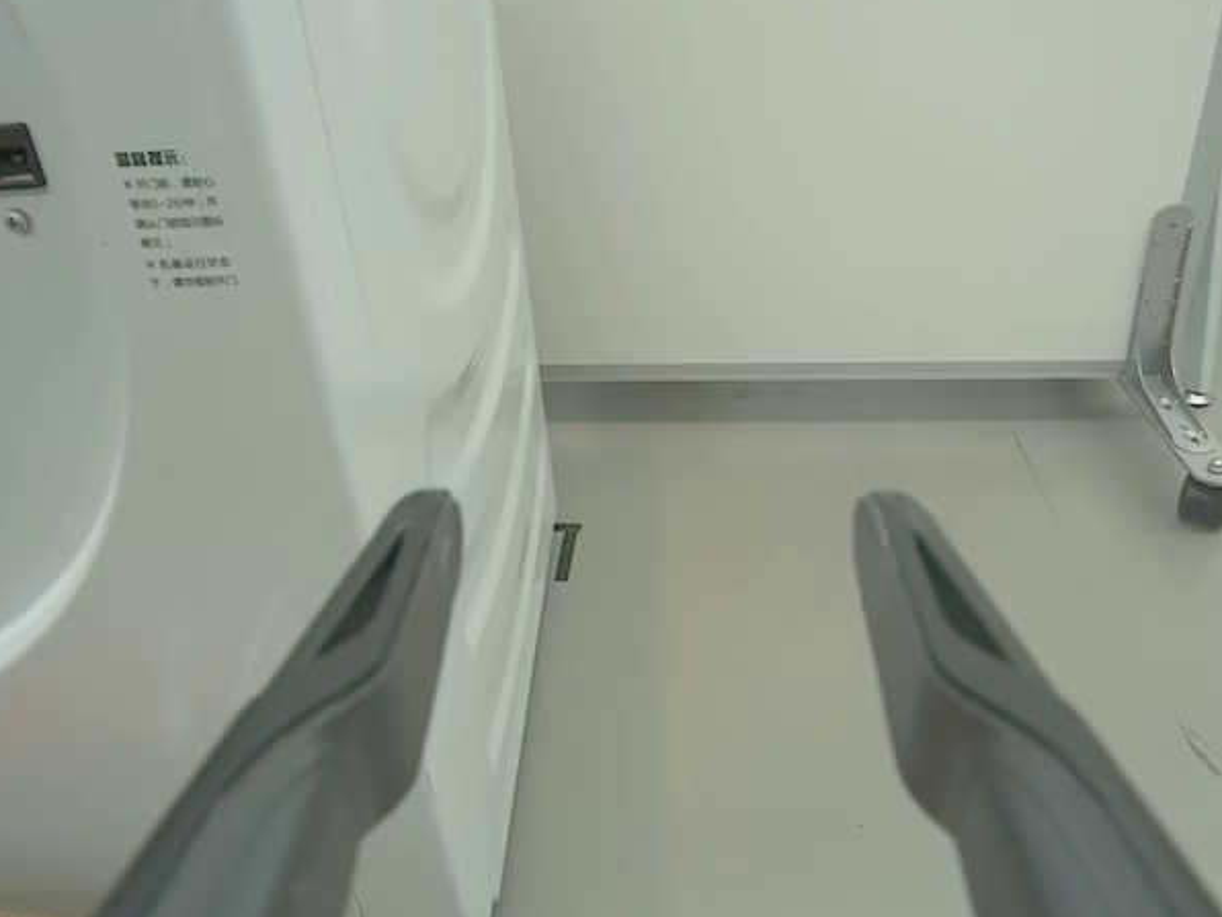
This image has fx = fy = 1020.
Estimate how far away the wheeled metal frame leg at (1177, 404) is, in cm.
88.9
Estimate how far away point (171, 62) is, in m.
0.284
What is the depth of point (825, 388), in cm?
109.4
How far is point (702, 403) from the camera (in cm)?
107.9
